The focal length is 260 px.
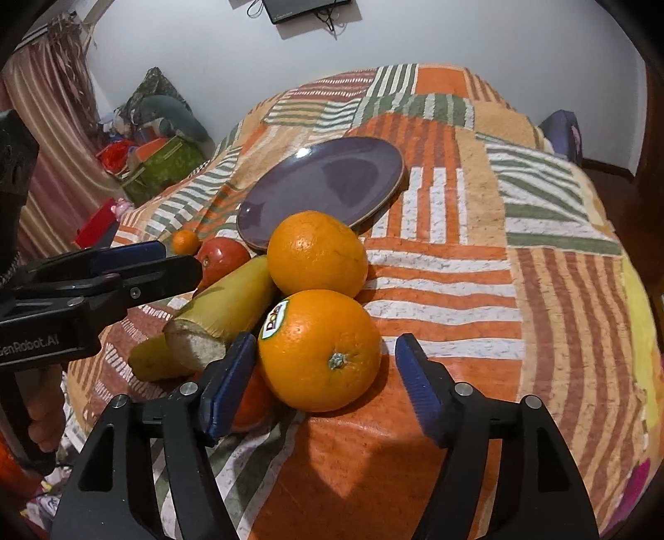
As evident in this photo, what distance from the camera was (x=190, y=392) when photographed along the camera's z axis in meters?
0.070

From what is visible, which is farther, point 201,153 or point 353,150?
point 201,153

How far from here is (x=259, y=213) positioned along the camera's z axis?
0.279m

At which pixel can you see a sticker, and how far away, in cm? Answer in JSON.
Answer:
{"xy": [275, 319], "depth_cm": 11.0}

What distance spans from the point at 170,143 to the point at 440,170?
5.343 feet

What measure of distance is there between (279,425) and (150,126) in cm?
177.4

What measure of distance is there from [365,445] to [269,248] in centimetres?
12.8

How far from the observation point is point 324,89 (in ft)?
1.581

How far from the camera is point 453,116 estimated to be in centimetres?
31.8

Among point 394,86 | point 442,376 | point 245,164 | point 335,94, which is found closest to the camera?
point 442,376

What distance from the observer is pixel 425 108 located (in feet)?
1.089

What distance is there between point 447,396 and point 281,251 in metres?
0.117

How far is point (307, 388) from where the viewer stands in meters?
0.102

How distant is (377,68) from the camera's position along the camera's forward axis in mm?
490

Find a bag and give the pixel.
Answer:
[560, 133]

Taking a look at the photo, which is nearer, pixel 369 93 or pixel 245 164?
pixel 245 164

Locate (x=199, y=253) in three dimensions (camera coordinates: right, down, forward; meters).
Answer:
(-0.105, -0.018, 0.196)

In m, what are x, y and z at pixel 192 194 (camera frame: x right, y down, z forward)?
(-0.247, -0.151, 0.417)

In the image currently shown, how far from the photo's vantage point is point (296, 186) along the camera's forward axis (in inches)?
11.52
